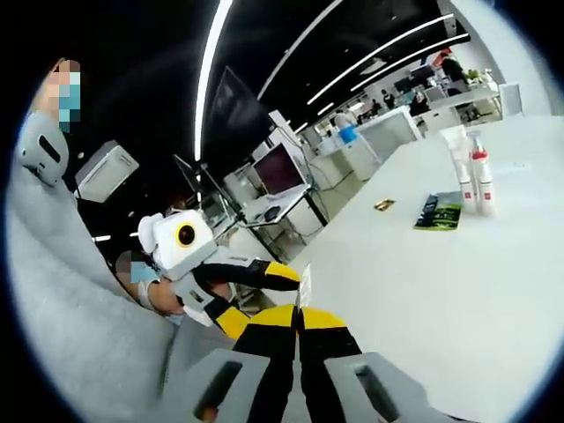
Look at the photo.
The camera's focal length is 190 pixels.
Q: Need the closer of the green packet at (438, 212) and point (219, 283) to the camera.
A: point (219, 283)
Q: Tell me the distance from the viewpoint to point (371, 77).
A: ~4.1 m
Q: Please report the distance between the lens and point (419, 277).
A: ~0.3 m
